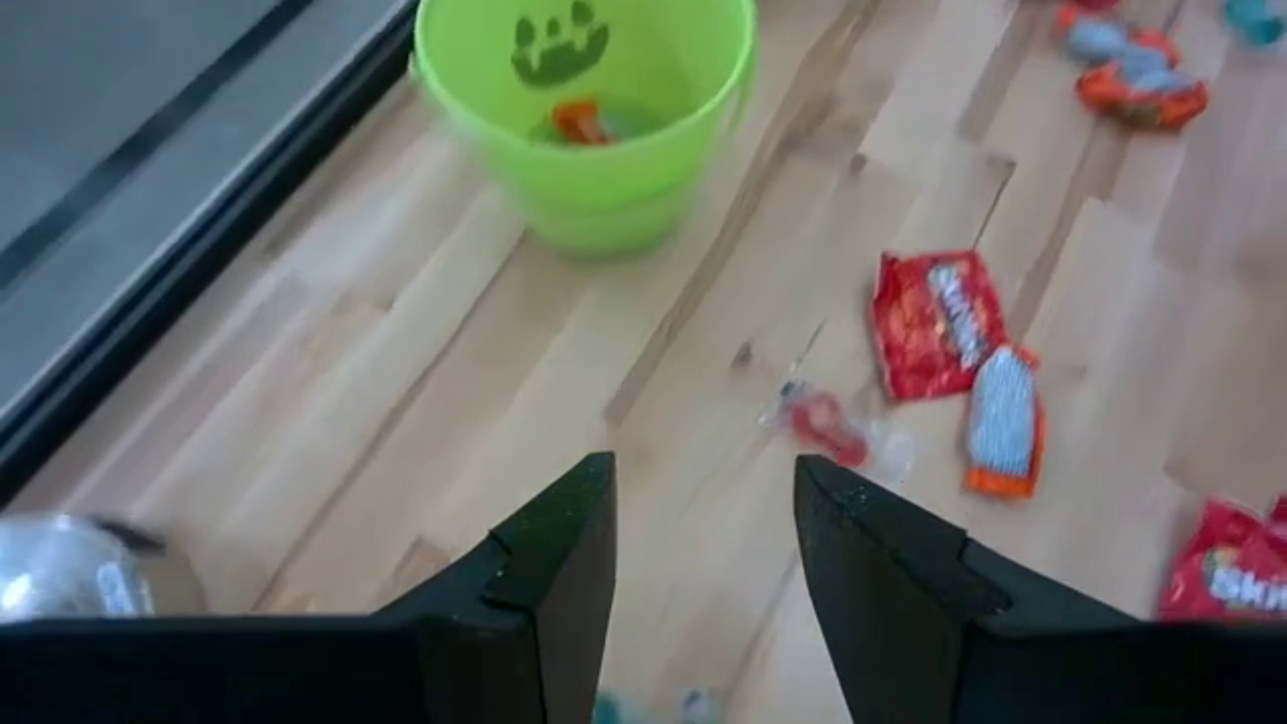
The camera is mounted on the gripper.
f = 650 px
If the items were listed from top to bottom as they appear in the image, would the green cup come after the narrow orange-edged packet at pixel column 1008, row 415?
=> no
Imagine a barrier running down the left edge of the frame. Which would be nearer to it sideways, the green cup or the red candy packet at pixel column 1227, row 584?
=> the green cup
If this photo were mirrored by mistake, on which side of the green cup would the narrow orange-edged packet at pixel column 1008, row 415 appear, right or left?
=> left
To stack the narrow orange-edged packet at pixel column 1008, row 415 on top of the red candy packet at pixel column 1227, row 584, which way across the picture must the narrow orange-edged packet at pixel column 1008, row 415 be moved, right or left?
=> right
